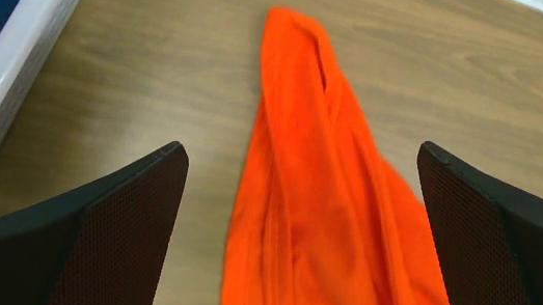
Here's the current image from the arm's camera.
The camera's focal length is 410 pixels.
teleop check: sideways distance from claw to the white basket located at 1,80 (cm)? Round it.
13 cm left
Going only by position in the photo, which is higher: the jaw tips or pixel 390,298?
The jaw tips
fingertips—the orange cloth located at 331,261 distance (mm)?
165 mm
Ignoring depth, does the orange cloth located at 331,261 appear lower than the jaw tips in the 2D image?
Yes
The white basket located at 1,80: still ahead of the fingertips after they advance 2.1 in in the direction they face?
No
